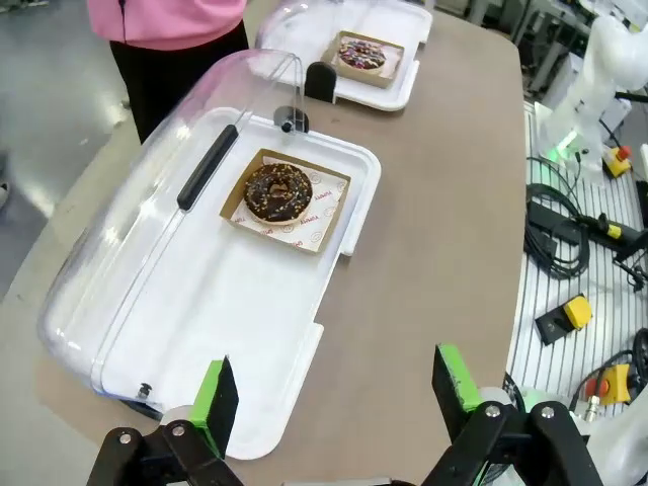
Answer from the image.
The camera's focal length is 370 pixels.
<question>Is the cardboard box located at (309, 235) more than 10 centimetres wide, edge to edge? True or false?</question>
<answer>True.</answer>
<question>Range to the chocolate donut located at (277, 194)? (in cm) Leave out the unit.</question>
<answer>49.0</answer>
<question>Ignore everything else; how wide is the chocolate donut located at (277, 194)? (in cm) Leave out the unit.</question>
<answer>9.2</answer>
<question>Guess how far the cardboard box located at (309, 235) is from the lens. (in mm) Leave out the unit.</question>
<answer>492</answer>
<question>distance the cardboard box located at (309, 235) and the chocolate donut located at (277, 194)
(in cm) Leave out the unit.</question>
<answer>7.0</answer>
